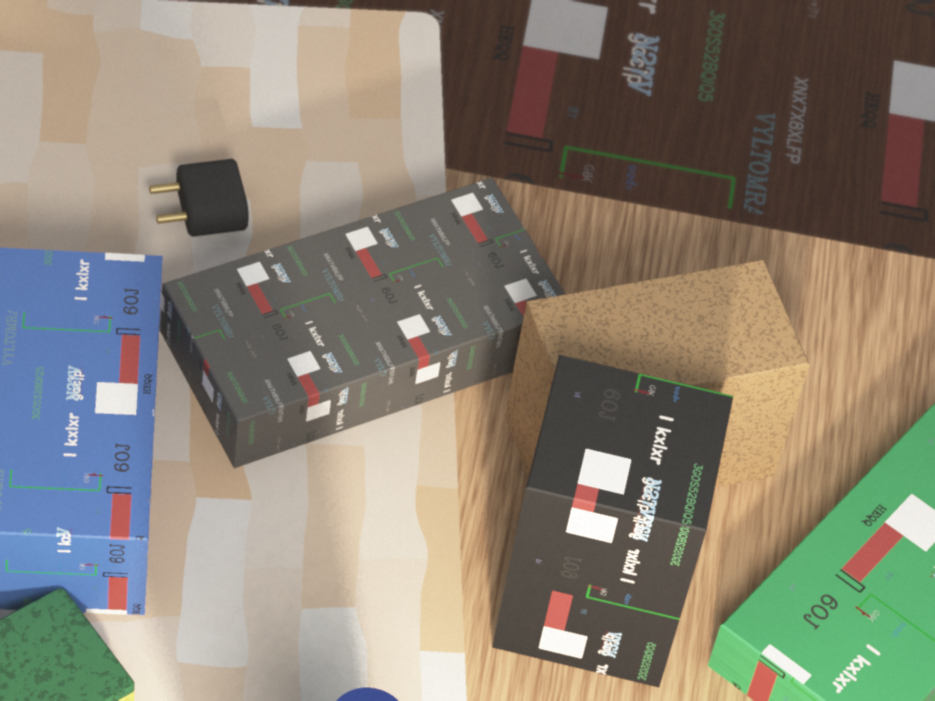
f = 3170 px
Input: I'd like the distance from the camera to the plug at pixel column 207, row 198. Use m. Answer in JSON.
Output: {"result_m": 1.55}
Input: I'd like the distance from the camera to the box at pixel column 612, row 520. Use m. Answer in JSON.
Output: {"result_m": 1.34}
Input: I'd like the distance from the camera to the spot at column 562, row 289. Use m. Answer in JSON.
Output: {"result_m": 1.52}
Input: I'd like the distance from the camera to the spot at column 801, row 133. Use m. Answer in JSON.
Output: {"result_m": 2.71}
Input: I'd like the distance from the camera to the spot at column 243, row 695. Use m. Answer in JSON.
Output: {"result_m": 1.41}
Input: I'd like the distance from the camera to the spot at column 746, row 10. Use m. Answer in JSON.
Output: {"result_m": 2.79}
